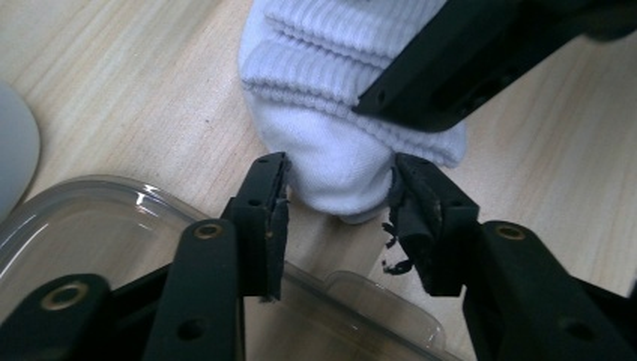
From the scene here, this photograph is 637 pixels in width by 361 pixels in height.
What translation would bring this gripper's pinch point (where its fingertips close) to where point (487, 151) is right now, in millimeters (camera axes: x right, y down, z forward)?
(55, -19, 10)

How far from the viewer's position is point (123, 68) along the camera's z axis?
0.393 ft

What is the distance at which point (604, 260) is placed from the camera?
0.12 metres

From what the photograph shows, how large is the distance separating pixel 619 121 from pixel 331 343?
14.2cm

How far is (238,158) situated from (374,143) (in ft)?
0.17

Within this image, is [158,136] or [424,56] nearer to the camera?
[424,56]

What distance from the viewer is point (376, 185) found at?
90 millimetres

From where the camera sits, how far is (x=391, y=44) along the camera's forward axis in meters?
0.09

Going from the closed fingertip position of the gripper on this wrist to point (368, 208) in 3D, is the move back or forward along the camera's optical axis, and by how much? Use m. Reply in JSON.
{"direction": "back", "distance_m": 0.022}

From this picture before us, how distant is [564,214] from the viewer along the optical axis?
12.1cm

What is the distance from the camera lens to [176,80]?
120 millimetres

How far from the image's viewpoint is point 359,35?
90 millimetres

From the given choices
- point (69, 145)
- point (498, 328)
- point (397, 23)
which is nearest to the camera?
point (498, 328)

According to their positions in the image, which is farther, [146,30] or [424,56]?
[146,30]

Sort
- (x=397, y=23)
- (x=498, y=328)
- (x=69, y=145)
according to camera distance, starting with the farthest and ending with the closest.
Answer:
(x=69, y=145)
(x=397, y=23)
(x=498, y=328)

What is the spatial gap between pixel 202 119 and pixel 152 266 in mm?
53

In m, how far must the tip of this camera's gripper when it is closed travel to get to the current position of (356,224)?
0.009

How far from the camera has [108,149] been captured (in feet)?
0.37

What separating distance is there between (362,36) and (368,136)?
1.08 inches

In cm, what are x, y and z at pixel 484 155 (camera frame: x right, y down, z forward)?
(6.3, -0.9, 12.3)

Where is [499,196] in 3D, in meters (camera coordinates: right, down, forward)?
(0.067, 0.006, 0.121)

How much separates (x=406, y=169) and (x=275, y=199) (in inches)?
1.32

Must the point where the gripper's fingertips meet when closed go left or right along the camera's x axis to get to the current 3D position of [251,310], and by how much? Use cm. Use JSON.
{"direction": "left", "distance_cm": 3.2}

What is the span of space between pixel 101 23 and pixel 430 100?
126 mm

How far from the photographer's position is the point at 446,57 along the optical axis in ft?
0.20

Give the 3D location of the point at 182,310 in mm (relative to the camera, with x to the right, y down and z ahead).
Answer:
(-18, 17, 44)
